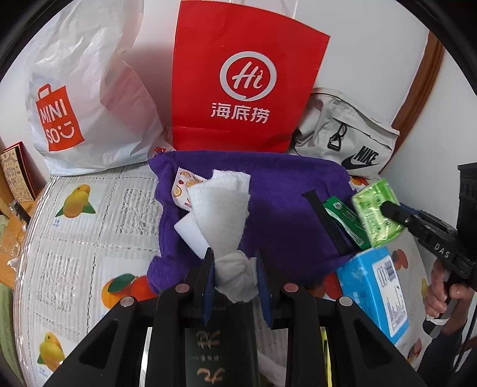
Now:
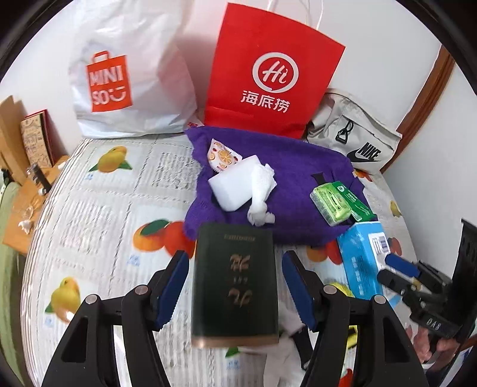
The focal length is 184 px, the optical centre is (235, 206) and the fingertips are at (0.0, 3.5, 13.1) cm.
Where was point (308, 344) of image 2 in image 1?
out of view
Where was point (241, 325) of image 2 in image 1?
out of view
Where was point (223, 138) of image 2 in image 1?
[192, 165]
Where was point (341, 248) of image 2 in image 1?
[341, 281]
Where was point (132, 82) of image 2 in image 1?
[77, 115]
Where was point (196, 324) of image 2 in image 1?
out of view
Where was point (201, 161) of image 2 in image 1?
[166, 198]
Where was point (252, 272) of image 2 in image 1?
[223, 348]
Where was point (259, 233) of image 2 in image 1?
[229, 304]
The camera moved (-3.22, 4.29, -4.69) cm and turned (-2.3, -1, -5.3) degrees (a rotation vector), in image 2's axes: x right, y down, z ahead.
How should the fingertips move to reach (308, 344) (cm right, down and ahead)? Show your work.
In image 1: out of view, so can't triangulate
Depth by eye ~ 16.4 cm
Right of the camera ~ 8.9 cm
Down from the camera ~ 16.8 cm
Offset = (right, down, depth) - fingertips = (8.9, 16.8, 16.4) - (0.0, 3.5, 13.1) = (8.9, 13.3, 3.3) cm
Between the fingers? no
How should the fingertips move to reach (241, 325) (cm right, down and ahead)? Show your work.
In image 1: out of view, so can't triangulate
Depth by eye ~ 13.3 cm
Right of the camera ~ 0.5 cm
Down from the camera ~ 10.1 cm
Offset = (right, down, depth) - fingertips = (0.5, 10.1, 13.3) - (0.0, 3.5, 13.1) = (0.5, 6.6, 0.2) cm
Between the fingers? no
